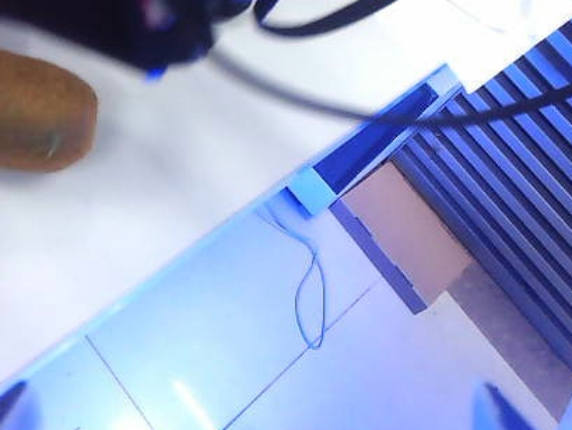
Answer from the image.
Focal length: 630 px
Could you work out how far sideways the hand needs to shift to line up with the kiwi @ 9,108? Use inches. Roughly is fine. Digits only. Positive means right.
-5
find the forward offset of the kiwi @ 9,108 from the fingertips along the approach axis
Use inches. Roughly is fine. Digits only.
7
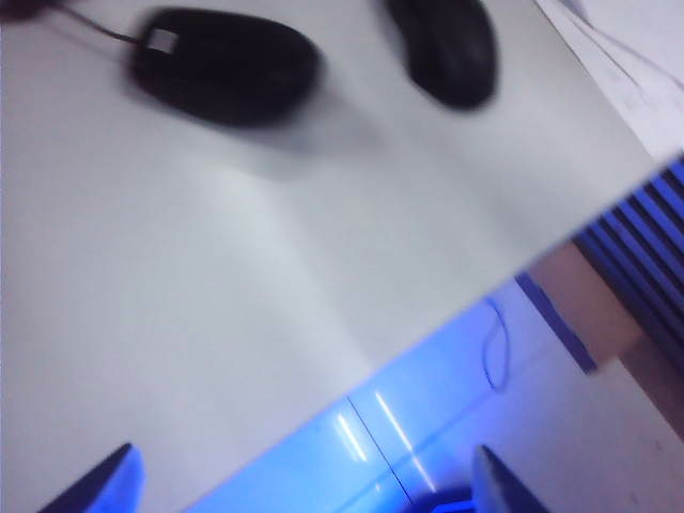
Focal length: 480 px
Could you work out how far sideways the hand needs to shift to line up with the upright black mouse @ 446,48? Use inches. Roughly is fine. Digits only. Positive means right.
3
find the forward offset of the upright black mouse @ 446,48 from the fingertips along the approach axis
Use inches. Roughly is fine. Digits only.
11
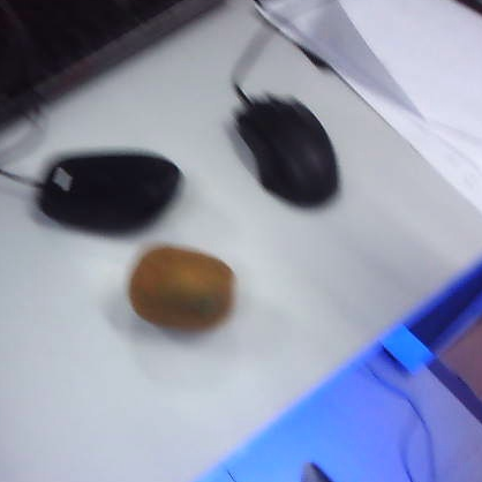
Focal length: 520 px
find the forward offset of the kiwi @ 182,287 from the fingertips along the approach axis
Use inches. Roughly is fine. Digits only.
8
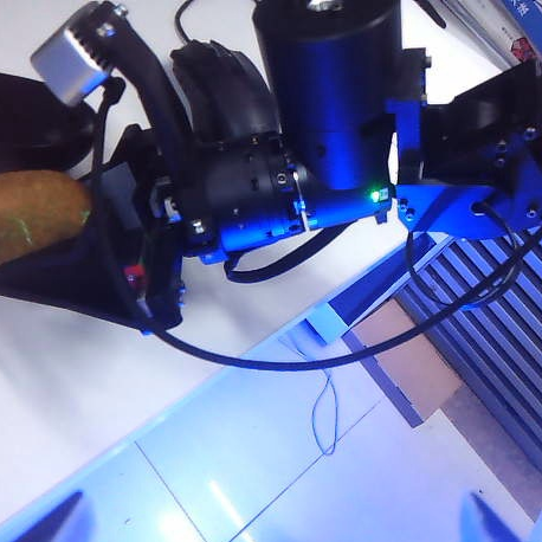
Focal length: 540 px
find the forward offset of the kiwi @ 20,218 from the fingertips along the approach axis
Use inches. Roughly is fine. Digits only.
7
